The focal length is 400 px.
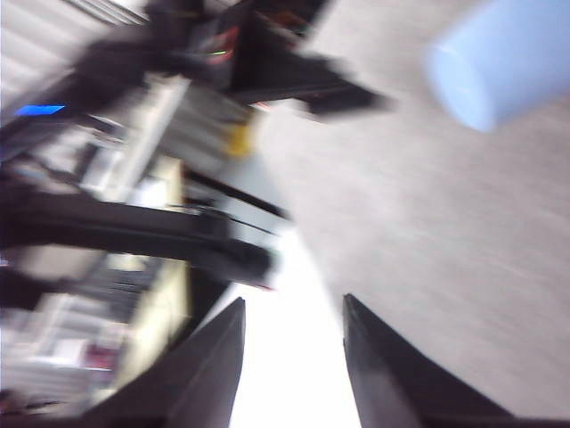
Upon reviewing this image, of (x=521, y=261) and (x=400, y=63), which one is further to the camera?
(x=400, y=63)

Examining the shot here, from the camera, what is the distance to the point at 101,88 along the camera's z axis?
0.294 meters

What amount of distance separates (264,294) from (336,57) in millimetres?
416

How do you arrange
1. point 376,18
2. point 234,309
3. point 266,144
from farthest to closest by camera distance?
point 266,144 → point 376,18 → point 234,309

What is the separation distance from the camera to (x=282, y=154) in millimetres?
724

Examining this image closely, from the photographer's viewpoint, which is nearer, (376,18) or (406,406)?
(406,406)

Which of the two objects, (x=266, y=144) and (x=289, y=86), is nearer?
(x=289, y=86)

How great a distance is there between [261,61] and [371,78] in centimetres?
35.1

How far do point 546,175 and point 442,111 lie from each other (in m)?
0.149

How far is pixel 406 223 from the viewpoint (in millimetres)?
426

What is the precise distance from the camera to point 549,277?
11.68 inches

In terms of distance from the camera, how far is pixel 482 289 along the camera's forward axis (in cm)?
33.4

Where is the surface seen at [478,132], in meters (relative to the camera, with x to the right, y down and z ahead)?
(0.181, -0.078, 0.394)

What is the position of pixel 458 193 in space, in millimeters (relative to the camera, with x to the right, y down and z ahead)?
(158, -19, 387)

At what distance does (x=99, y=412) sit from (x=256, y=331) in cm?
53.5

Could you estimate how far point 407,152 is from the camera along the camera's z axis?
0.465 meters

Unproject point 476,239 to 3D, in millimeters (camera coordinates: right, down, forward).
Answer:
(161, 23, 353)

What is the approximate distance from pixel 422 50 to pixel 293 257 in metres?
0.321

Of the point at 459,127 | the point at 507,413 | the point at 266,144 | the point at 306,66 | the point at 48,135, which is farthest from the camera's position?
the point at 266,144

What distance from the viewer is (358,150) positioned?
542mm

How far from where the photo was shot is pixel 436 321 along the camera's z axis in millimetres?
357

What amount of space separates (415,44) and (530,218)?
0.304 metres

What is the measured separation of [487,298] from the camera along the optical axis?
327 millimetres
